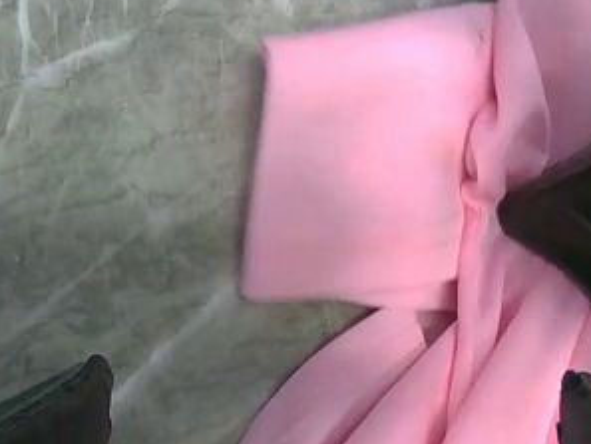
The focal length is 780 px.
From the camera, the surface at x=504, y=255 is more distant than the surface at x=6, y=389 by 2.2 inches.
Measured from the camera, the surface at x=341, y=283 is 8.9 inches away.
The vector from the surface at x=540, y=6 to the surface at x=237, y=433 has a length of 6.6 inches.
